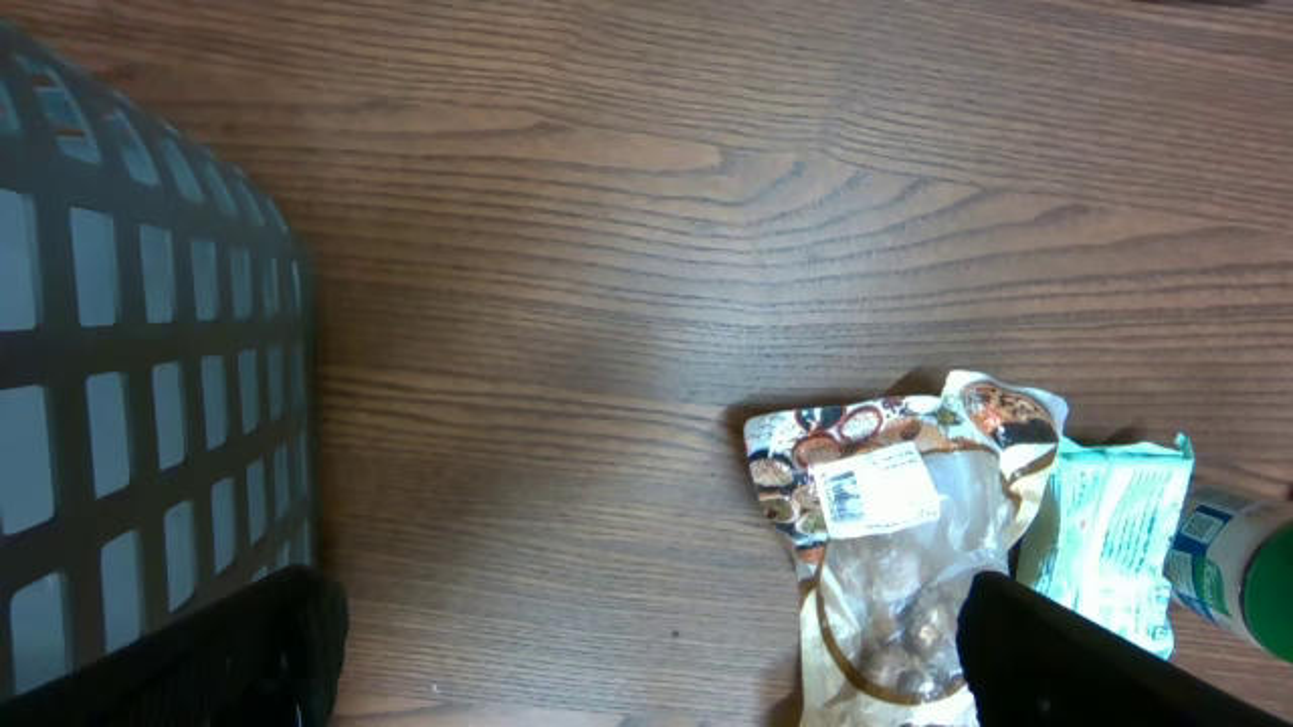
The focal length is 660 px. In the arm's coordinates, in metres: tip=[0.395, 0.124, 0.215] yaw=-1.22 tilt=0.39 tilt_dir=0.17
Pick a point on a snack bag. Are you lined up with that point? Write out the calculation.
Snack bag: pixel (900, 481)
Spot straight below the gripper: (612, 404)
Error right in the image ~ 0.126 m
Error up in the image ~ -0.029 m
Image right, in the arm's axes = (cos(yaw), sin(yaw)) = (cos(-1.22), sin(-1.22)) = (0.344, -0.939)
Image up, in the arm's axes = (-sin(yaw), cos(yaw)) = (0.939, 0.344)
Move = error right * image right + error up * image up = 0.126 * (0.344, -0.939) + (-0.029) * (0.939, 0.344) = (0.016, -0.128) m
Goal = tip + move = (0.395, 0.124) + (0.016, -0.128) = (0.411, -0.004) m
Length of the move = sqrt(0.016**2 + (-0.128)**2) = 0.129 m
Lined up (within 0.02 m)? 0.129 >= 0.02, so no
